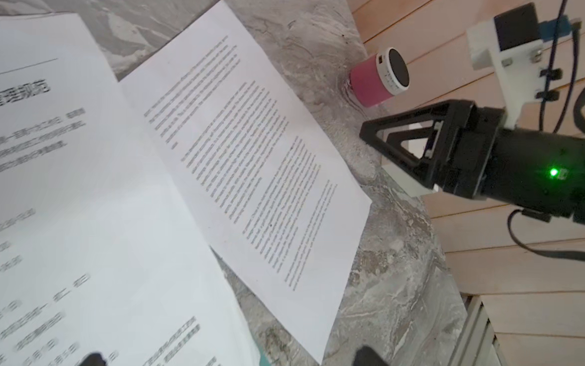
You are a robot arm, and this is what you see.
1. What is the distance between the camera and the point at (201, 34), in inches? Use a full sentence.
Relative to the camera, the point at (201, 34) sits at a depth of 12.4 inches.
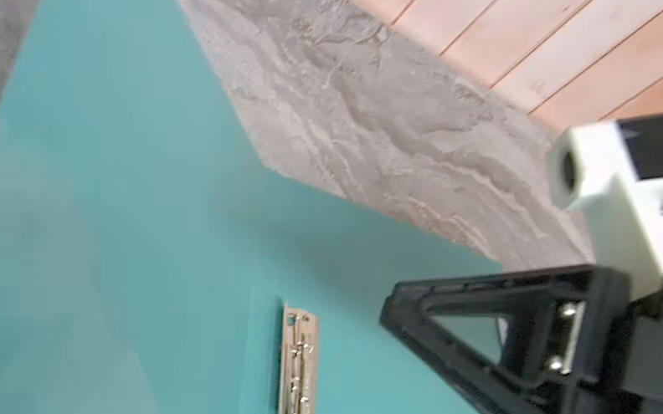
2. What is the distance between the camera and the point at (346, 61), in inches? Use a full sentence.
Relative to the camera, the point at (346, 61) sits at a depth of 22.6 inches.
